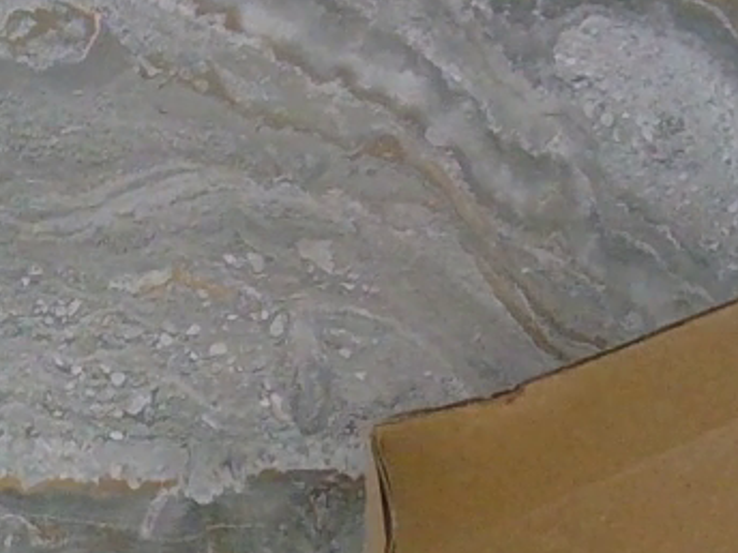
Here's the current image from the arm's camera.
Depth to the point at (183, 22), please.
The point at (183, 22) sits about 21.9 cm away.
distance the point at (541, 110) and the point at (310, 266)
Estimated: 8.0 cm.
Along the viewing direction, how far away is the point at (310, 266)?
21.5 cm, roughly.
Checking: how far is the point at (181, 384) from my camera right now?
It's about 20.2 cm away.
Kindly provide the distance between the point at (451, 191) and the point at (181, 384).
I get 8.7 cm.
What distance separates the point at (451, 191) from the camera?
About 22.7 cm from the camera.
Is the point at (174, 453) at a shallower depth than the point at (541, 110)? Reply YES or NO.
YES
